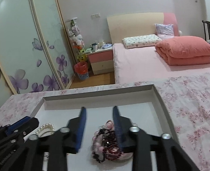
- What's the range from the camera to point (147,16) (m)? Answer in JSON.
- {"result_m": 1.626}
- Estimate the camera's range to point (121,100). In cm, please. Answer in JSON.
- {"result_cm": 26.2}
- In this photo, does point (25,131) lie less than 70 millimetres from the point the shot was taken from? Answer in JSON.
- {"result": false}
